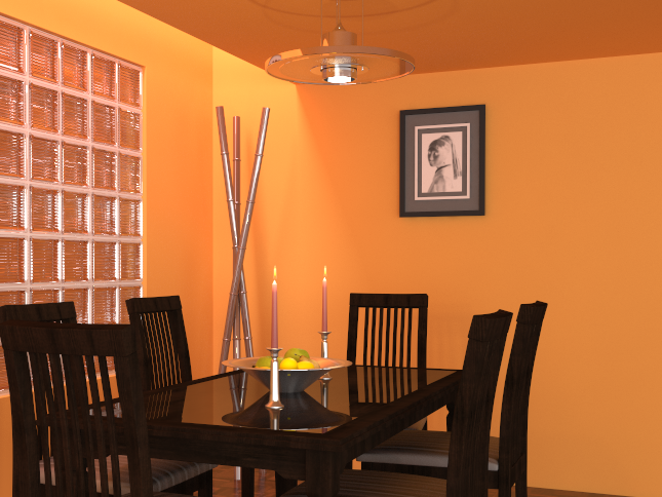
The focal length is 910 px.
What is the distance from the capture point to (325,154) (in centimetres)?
407

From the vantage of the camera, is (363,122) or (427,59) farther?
(363,122)

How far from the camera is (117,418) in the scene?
1.88 m

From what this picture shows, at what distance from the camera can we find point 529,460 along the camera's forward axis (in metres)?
3.74

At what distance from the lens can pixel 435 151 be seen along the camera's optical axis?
3.88 m

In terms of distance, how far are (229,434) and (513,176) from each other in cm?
234

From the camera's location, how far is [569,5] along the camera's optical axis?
9.65 feet

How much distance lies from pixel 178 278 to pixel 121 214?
49 centimetres

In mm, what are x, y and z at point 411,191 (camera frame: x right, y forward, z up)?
(338, 3914, 241)

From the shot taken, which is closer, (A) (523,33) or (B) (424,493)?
(B) (424,493)

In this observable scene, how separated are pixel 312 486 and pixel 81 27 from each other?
2.22 metres

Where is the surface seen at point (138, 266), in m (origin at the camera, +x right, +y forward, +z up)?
(-0.79, 3.68, -0.07)

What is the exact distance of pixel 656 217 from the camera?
3.59 meters

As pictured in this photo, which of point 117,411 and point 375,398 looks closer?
point 117,411

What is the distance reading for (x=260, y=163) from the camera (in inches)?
151

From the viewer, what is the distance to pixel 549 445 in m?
3.71

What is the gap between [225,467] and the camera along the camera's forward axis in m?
4.00

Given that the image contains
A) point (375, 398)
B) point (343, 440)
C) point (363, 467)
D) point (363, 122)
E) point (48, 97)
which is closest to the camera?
point (343, 440)

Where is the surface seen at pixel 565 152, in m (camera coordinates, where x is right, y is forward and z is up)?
(0.93, 3.71, 0.38)

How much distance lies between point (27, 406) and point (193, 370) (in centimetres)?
250

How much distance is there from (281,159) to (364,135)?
1.33 feet

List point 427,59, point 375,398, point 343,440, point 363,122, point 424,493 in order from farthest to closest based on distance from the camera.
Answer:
point 363,122 > point 427,59 > point 375,398 > point 424,493 > point 343,440

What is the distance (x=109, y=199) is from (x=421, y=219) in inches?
51.7
